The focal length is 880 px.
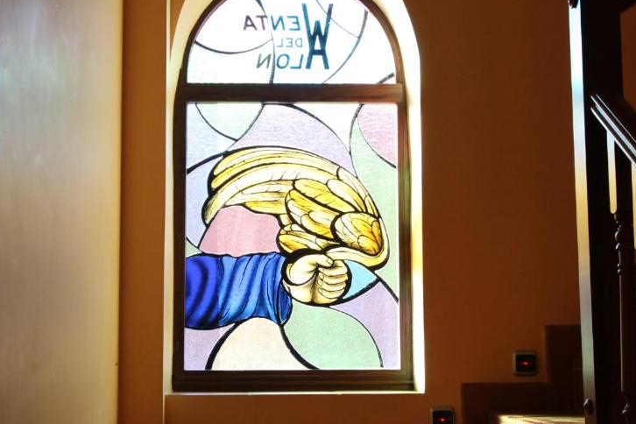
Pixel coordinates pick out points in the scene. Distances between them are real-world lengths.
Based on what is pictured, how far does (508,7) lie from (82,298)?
216cm

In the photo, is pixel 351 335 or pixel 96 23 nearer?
pixel 96 23

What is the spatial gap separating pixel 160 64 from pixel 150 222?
657 millimetres

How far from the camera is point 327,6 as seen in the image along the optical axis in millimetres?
4095

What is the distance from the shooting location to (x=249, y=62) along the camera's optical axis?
4003mm

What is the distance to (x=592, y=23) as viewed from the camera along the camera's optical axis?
1.92 meters

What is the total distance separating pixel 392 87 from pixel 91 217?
5.21 ft

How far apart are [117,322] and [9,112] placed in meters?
1.50

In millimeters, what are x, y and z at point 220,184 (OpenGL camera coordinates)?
(-437, 123, -3925)

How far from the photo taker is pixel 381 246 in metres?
3.94

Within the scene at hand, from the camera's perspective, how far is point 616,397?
1.81 m

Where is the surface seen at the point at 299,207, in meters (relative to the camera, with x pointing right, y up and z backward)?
(-0.08, 0.02, -3.93)

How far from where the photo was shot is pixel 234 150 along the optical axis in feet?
13.0

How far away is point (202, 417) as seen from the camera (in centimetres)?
357

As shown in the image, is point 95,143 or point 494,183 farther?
point 494,183

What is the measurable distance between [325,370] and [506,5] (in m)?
1.75

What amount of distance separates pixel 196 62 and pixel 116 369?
1.44 metres

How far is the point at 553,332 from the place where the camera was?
3.63 meters

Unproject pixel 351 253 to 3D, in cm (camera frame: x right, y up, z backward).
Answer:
(15, -18, -392)

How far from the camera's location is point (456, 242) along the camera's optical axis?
12.1 feet

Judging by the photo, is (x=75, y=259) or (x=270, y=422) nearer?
(x=75, y=259)
